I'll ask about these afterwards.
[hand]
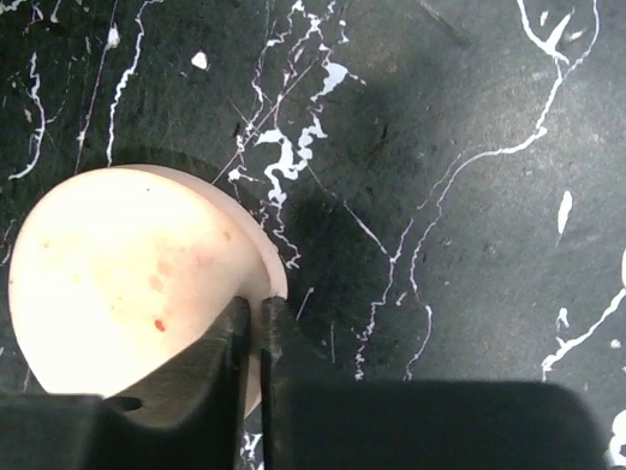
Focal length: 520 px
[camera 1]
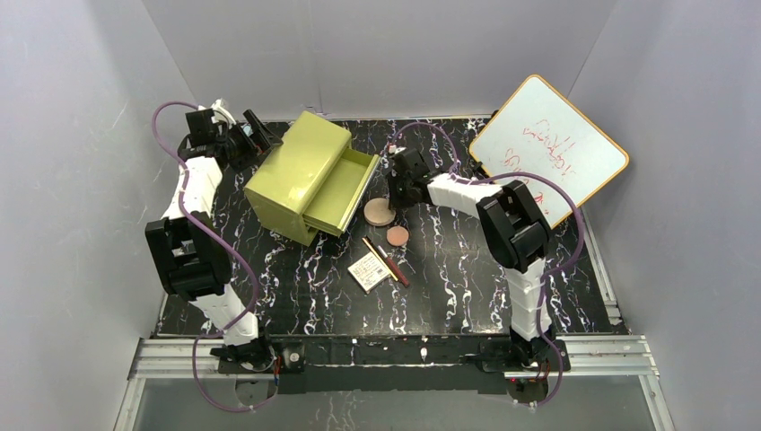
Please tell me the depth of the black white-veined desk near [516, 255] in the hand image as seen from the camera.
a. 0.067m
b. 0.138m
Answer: b
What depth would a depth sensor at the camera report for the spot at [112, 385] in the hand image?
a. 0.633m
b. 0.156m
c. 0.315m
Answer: b
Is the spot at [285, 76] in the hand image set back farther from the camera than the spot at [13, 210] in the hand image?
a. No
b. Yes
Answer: a
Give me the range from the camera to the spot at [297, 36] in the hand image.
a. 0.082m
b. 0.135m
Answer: b
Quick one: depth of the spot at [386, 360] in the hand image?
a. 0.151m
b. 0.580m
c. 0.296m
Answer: a
